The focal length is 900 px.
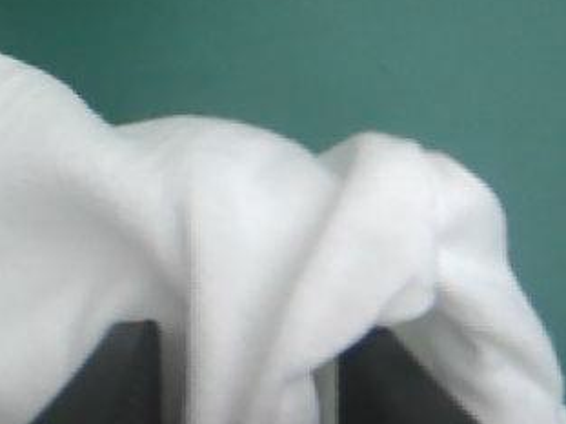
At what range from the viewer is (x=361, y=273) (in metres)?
0.11

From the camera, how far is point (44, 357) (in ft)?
0.43

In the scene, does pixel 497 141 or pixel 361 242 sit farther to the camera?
pixel 497 141

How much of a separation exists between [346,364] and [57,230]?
0.05 meters

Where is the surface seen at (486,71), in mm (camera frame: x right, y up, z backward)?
(38, 26, -168)

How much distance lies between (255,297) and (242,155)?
19 millimetres

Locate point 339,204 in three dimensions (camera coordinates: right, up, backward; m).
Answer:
(0.007, 0.001, -0.111)

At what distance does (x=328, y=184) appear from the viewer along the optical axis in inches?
4.52

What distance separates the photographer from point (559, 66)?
16.7 cm

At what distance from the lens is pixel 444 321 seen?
12.5cm

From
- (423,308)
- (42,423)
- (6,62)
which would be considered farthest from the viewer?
(6,62)

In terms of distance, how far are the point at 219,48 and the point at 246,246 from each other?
68 millimetres

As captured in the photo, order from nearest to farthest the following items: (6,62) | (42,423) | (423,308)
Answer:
(42,423), (423,308), (6,62)

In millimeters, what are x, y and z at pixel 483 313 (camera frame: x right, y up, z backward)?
(26, -13, -123)

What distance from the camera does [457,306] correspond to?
0.12m

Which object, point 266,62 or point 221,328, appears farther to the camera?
point 266,62

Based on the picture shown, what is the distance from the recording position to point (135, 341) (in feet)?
0.36

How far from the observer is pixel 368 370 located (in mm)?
104

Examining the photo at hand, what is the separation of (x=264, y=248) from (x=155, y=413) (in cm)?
2.5

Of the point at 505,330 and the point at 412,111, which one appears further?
the point at 412,111

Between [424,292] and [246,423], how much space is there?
0.03m

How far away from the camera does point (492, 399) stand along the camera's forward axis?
4.97 inches

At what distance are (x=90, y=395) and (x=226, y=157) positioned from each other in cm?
3.6
